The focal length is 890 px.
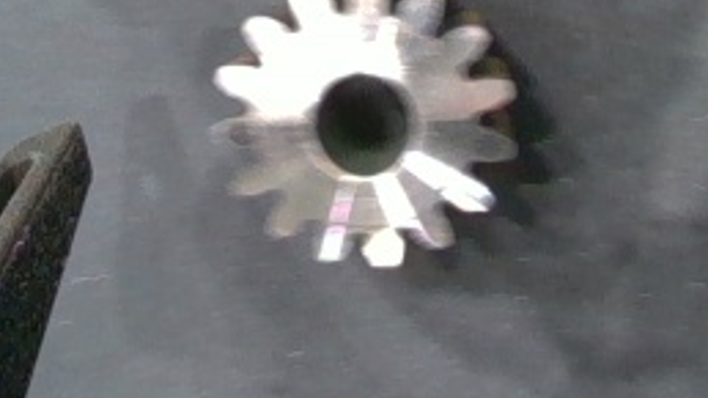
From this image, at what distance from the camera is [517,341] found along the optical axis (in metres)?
0.161

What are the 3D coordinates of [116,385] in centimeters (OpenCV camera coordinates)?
(-4.6, 3.6, 17.2)

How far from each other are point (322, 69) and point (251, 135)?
15 millimetres

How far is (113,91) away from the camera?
0.155 m

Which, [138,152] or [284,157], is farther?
[138,152]

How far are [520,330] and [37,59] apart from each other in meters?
0.098

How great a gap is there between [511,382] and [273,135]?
68 mm

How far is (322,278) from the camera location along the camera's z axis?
0.162 metres

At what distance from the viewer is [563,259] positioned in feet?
0.511

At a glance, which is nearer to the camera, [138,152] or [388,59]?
[388,59]

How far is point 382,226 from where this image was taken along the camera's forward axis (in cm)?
13.1

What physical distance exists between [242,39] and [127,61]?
0.068 feet

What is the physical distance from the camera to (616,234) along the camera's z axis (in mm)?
153

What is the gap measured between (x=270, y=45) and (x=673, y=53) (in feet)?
0.215

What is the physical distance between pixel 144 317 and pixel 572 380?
0.080 m

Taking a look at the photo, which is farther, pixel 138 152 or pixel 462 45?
pixel 138 152

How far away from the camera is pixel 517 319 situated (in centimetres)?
16.0

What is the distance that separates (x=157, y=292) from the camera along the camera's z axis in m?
0.166

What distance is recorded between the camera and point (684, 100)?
0.145 m

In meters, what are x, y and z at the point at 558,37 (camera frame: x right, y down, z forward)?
(0.033, -0.026, 0.145)

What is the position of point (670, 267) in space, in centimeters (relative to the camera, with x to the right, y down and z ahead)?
(5.5, 1.2, 15.4)
